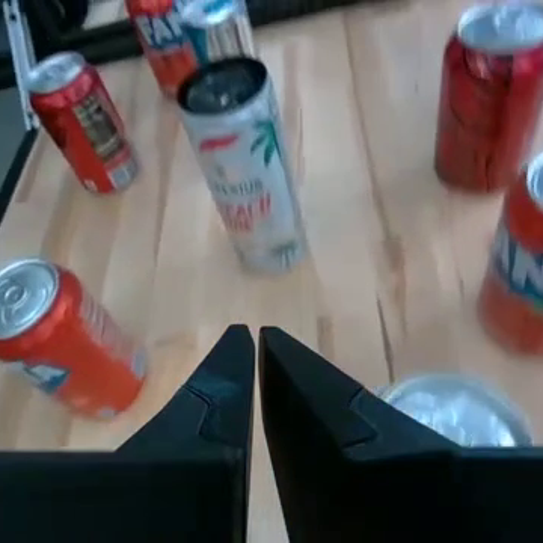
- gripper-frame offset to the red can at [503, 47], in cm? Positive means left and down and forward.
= [-15.5, -7.7, 21.5]
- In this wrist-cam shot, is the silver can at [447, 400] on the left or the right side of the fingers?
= right
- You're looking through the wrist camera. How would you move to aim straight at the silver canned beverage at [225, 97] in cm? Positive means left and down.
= [0.7, -4.9]
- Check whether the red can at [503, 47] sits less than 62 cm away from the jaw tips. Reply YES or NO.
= YES
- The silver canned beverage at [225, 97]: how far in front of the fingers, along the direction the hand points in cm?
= 19.5
